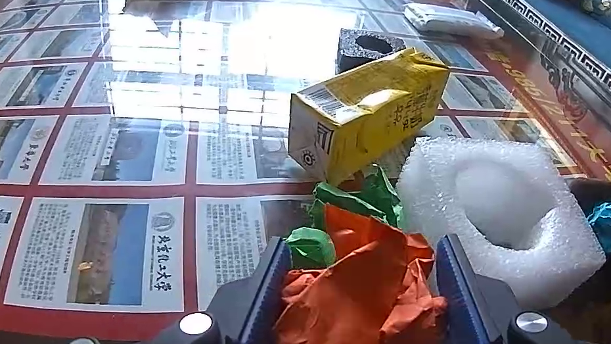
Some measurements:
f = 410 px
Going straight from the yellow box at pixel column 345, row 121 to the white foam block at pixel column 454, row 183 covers 6.8 cm.
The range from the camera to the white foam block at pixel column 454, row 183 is 18.2 cm.
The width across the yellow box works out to 5.8 cm.
